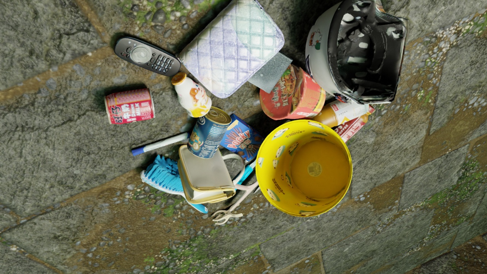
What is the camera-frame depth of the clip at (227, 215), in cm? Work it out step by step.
Edges: (215, 224), (242, 213)
Real span parallel to the image plane ≈ 9.5 cm
Span in the image = √((242 - 215)² + (224 - 213)²) = 29 px
Focal length ≈ 350 px
Distance = focal length · real span / span in the image = 350 · 9.5 / 29 = 114.7 cm
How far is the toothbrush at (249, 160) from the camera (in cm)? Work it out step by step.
Edges: (290, 120), (246, 164)
Real span parallel to the image plane ≈ 17.9 cm
Span in the image = √((290 - 246)² + (164 - 120)²) = 62 px
Distance = focal length · real span / span in the image = 350 · 17.9 / 62 = 101.0 cm
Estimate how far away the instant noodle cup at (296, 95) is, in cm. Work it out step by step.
Edges: (259, 92), (325, 92)
Real span parallel to the image plane ≈ 16.0 cm
Span in the image = 325 - 259 = 66 px
Distance = focal length · real span / span in the image = 350 · 16.0 / 66 = 84.8 cm
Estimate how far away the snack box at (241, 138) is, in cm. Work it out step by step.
Edges: (226, 128), (258, 149)
Real span parallel to the image plane ≈ 10.3 cm
Span in the image = √((258 - 226)² + (149 - 128)²) = 38 px
Distance = focal length · real span / span in the image = 350 · 10.3 / 38 = 94.9 cm
